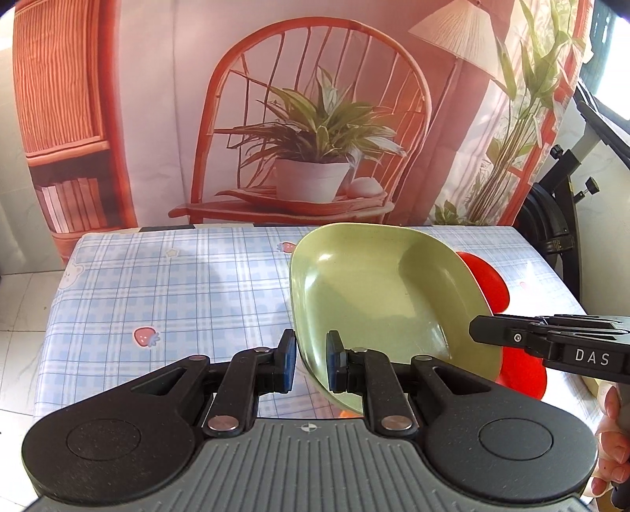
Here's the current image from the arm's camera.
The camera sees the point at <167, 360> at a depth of 259 mm.
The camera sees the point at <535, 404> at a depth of 54 mm.
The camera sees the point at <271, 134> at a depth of 428 mm.
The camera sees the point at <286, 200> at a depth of 527 mm.
